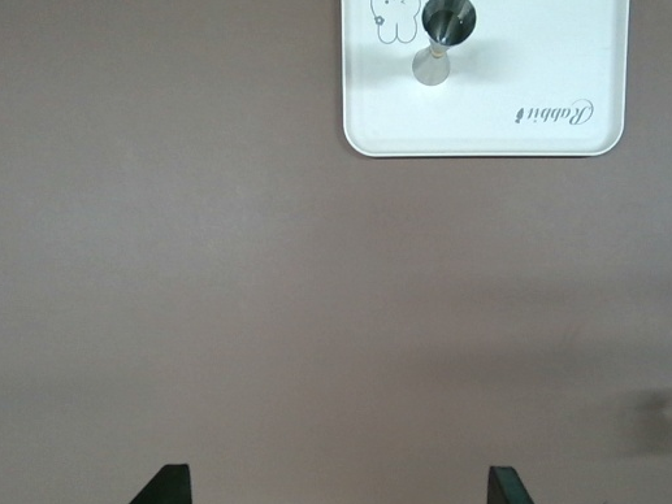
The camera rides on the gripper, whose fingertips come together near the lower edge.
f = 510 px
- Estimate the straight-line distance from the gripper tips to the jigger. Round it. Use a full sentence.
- The Euclidean distance from the gripper fingertips to the jigger is 42 centimeters.
